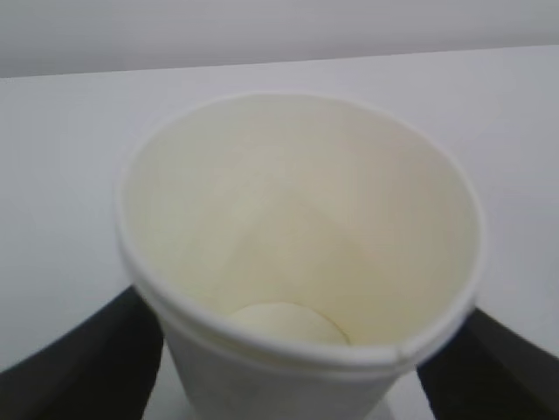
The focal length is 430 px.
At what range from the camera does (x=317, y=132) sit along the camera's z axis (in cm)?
10.8

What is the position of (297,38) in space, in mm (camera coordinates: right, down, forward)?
(15, -129, 352)

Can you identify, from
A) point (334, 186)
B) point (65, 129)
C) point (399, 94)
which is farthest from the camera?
point (399, 94)

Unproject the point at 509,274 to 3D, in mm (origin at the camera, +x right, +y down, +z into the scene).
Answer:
(97, 33, 183)

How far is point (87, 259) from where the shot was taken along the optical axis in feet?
0.575

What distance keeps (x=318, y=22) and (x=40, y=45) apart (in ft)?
0.677

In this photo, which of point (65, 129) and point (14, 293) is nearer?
point (14, 293)

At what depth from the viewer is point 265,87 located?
0.297m

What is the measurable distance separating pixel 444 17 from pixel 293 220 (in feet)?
1.064

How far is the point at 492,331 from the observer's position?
85mm

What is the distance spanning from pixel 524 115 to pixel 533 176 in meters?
0.072

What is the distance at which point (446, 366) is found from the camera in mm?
92

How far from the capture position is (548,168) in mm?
245

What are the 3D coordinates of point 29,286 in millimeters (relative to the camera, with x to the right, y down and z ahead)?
(-94, 34, 164)

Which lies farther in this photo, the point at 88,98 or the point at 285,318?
the point at 88,98

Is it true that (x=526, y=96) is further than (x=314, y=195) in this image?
Yes

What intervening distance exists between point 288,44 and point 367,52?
0.074 metres

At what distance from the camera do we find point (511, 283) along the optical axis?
0.179 metres

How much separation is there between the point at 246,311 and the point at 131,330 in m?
0.062

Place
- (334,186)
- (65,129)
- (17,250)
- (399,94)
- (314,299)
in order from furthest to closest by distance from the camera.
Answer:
1. (399,94)
2. (65,129)
3. (17,250)
4. (314,299)
5. (334,186)

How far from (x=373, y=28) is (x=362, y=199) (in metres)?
0.291

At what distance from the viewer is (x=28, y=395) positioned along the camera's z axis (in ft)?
0.217

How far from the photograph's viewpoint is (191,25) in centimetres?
32.3
